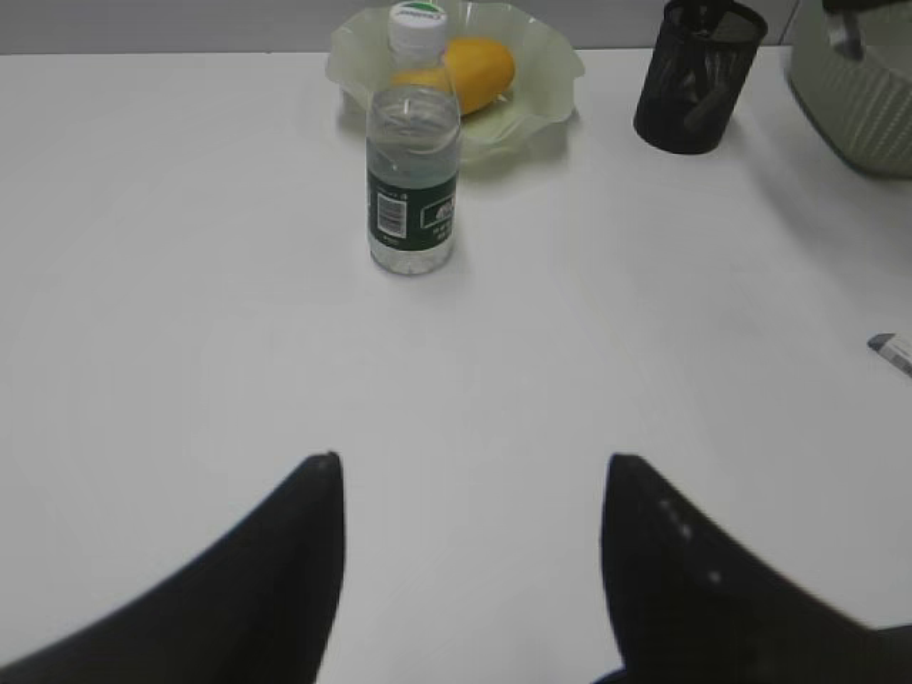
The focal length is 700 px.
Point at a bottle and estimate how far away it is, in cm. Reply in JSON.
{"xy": [413, 114], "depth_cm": 38.6}
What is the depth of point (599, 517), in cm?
35.9
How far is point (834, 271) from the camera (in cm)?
50.2
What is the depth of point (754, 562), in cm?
8.5
